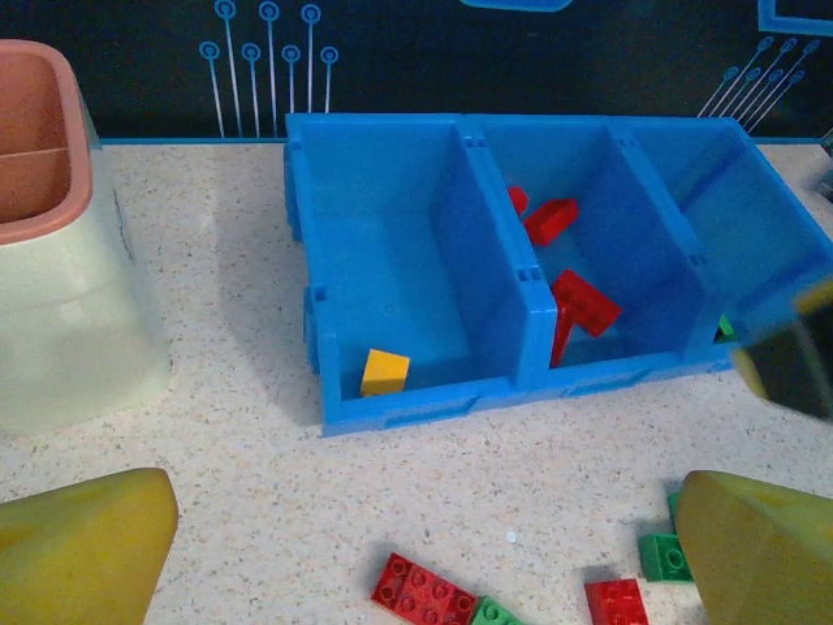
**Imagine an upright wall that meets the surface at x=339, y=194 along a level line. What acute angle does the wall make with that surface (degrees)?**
Roughly 3 degrees

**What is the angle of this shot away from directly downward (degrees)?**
Roughly 33 degrees

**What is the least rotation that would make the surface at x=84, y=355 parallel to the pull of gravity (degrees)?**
Roughly 2 degrees

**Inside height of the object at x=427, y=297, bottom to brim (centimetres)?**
Roughly 11 centimeters

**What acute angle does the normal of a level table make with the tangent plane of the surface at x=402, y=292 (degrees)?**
Roughly 89 degrees

